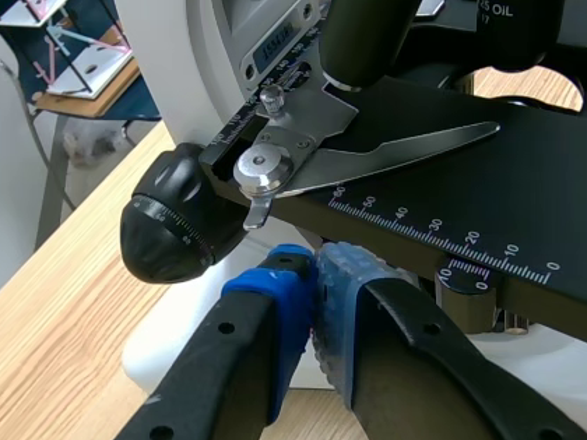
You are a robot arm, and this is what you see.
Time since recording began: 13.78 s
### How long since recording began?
It has been 13.78 s since recording began.

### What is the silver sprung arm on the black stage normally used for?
It is normally used to hold a specimen slide in place on the microscope stage.

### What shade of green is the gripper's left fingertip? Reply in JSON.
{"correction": "The left fingertip is not green", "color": "blue"}

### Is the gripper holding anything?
No, its fingertips are closed together with no object visible between them.

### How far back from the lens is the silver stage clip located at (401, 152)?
16.0 centimetres

